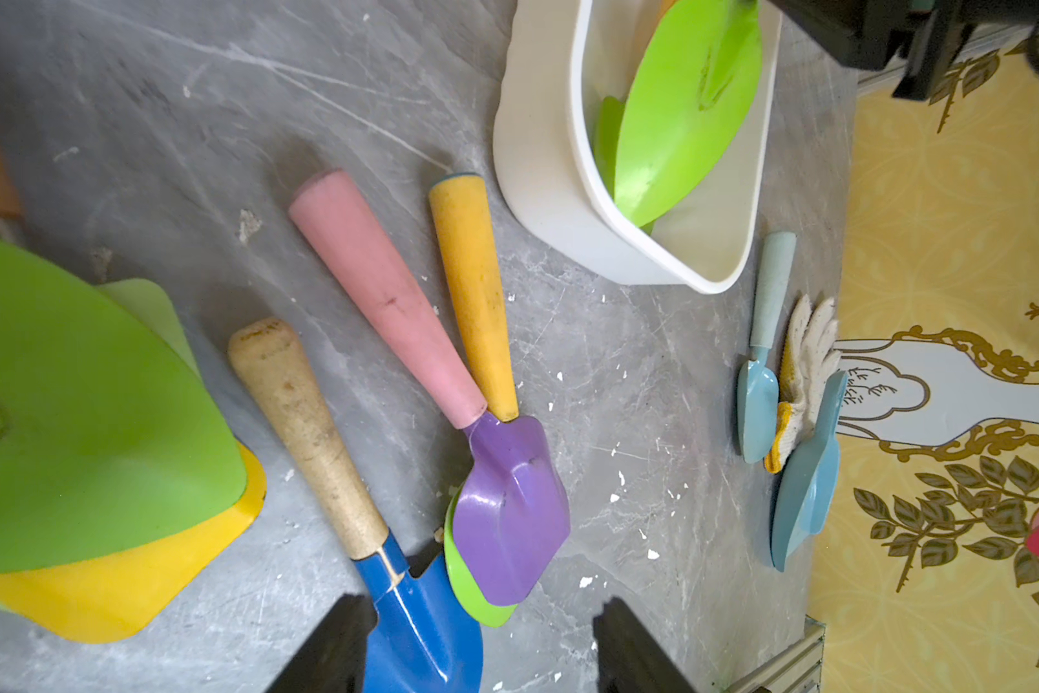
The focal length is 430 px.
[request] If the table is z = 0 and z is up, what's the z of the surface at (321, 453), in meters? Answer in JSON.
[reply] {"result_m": 0.020}
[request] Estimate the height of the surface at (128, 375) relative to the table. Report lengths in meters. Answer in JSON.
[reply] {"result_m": 0.026}
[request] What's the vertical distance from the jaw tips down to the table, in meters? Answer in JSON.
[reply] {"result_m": 0.099}
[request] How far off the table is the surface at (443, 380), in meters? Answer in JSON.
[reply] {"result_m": 0.032}
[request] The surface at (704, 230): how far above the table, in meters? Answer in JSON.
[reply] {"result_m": 0.040}
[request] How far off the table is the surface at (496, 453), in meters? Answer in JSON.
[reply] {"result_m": 0.032}
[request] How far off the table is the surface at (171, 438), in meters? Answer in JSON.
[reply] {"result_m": 0.023}
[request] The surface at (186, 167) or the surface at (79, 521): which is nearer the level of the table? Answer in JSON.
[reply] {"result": "surface at (186, 167)"}
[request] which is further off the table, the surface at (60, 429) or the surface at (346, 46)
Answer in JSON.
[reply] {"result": "surface at (60, 429)"}
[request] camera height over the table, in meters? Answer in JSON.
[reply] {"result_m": 0.173}
